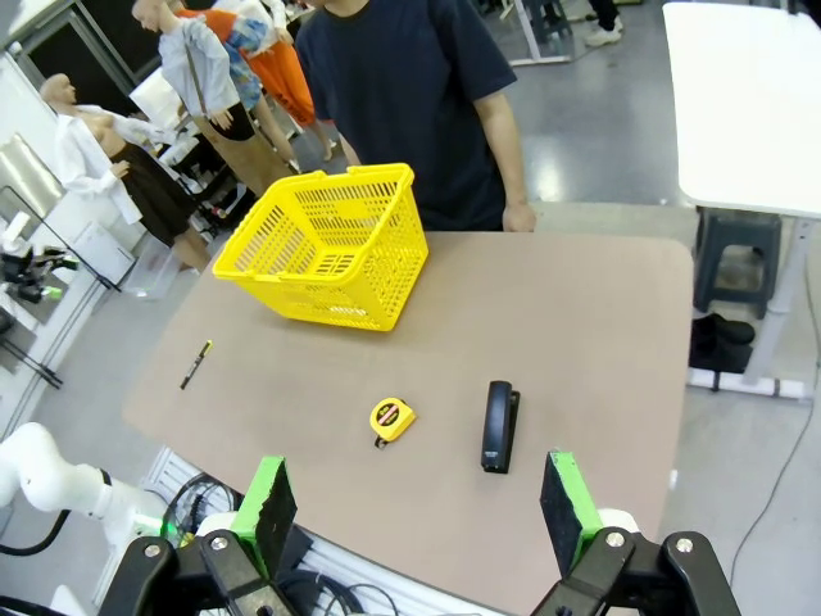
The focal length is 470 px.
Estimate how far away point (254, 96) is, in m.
2.17
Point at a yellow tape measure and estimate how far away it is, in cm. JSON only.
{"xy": [394, 419], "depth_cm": 67.7}
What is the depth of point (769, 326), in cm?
100.3
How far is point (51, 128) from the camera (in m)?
2.84
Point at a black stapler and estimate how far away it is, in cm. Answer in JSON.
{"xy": [499, 427], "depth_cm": 57.3}
